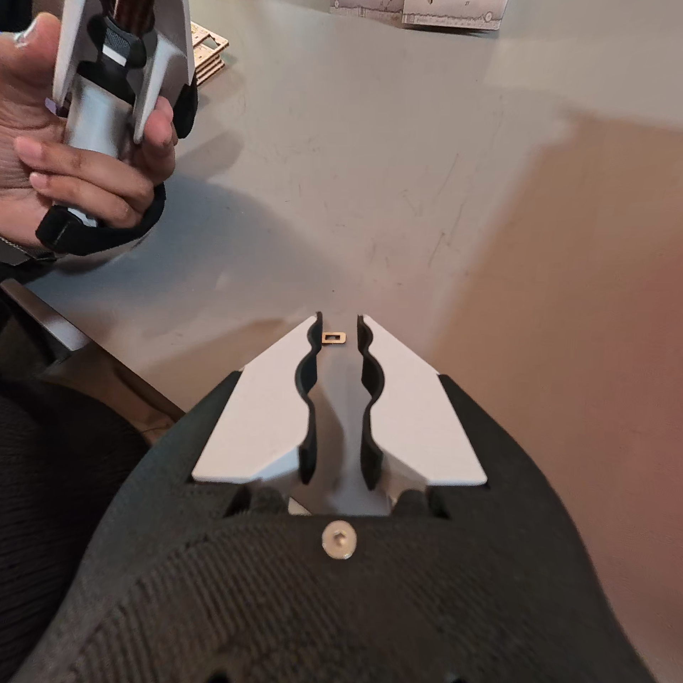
d(the point at column 239, row 490, the grey table near column 369, row 165): 0.236 meters
d(the point at column 532, row 329, the point at column 21, row 77): 0.288 meters
d(the point at column 392, row 487, the point at column 133, row 488): 0.059 meters
d(the point at column 263, row 134, the point at column 8, row 149): 0.169 meters
depth at the grey table near column 369, row 165: 0.222 meters
the point at column 532, row 329-the point at column 133, row 488 closer to camera: the point at column 133, row 488
measured depth of the point at column 21, row 77: 0.138 meters
